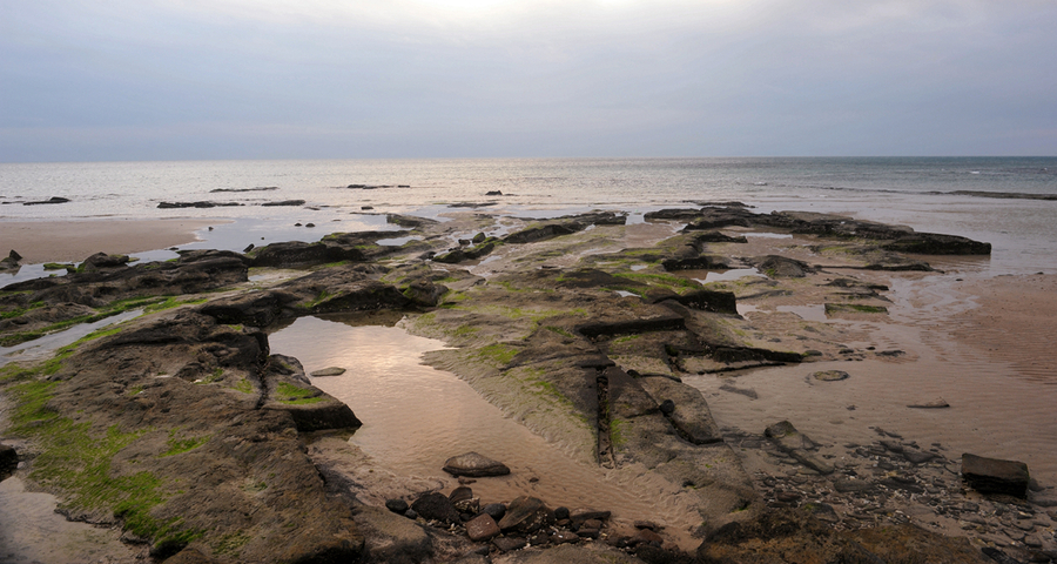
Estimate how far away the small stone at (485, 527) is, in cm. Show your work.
Edges: (468, 536), (495, 521)
Actual span ≈ 25.9 cm
Span in pixels = √((495 - 468)² + (536 - 521)²) = 31 px
Focal length ≈ 520 px
Distance from the camera = focal length × actual span / span in pixels = 520 × 25.9 / 31 = 434.5 cm
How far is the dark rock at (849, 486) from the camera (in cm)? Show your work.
Edges: (833, 485), (870, 485)
Actual span ≈ 35.2 cm
Span in pixels = 870 - 833 = 37 px
Distance from the camera = focal length × actual span / span in pixels = 520 × 35.2 / 37 = 494.7 cm
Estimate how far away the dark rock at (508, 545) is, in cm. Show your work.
Edges: (494, 545), (527, 542)
Actual span ≈ 26.1 cm
Span in pixels = √((527 - 494)² + (545 - 542)²) = 33 px
Distance from the camera = focal length × actual span / span in pixels = 520 × 26.1 / 33 = 411.3 cm
